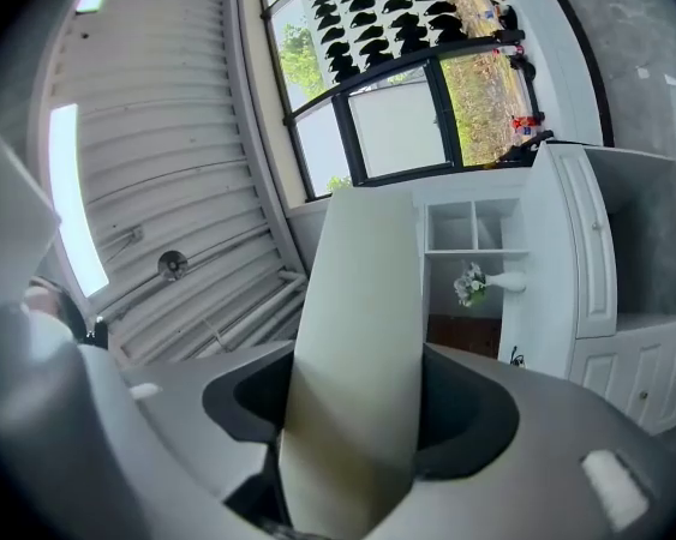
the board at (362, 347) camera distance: 8.1 cm
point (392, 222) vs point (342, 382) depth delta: 3.4 cm
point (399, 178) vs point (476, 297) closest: point (476, 297)
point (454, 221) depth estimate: 96.2 cm
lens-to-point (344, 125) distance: 128.5 cm
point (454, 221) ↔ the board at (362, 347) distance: 117.8 cm
